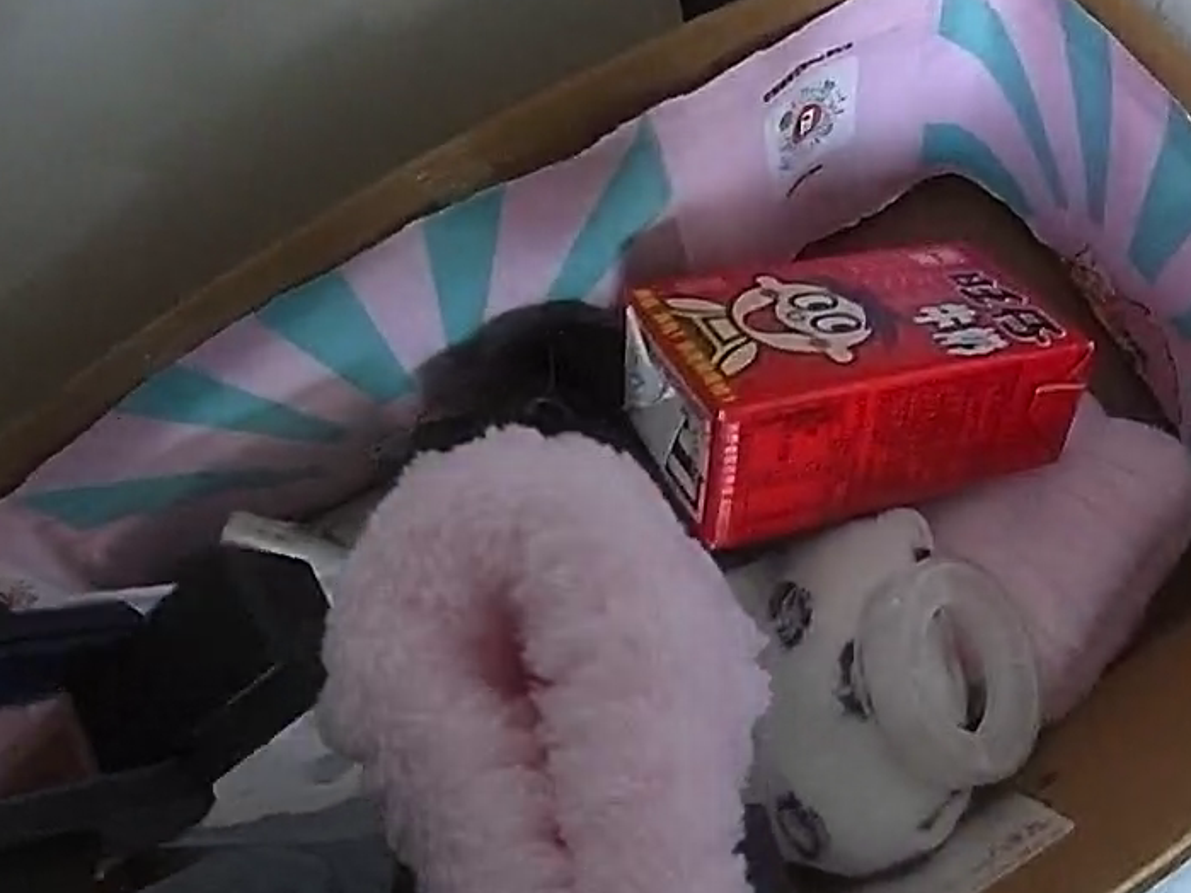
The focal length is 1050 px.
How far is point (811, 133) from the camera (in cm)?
22.1
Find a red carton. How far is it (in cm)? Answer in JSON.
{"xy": [852, 394], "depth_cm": 17.6}
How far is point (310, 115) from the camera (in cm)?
22.6
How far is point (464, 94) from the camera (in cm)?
23.7
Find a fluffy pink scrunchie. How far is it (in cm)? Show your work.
Location: (564, 859)
Edge pixels: (408, 867), (751, 772)
Size in the image = √((751 - 408)² + (867 - 772)²) = 356 px
True size ≈ 3.3 cm
Depth = focal length · true size / size in the image = 1050 · 3.3 / 356 = 9.7 cm
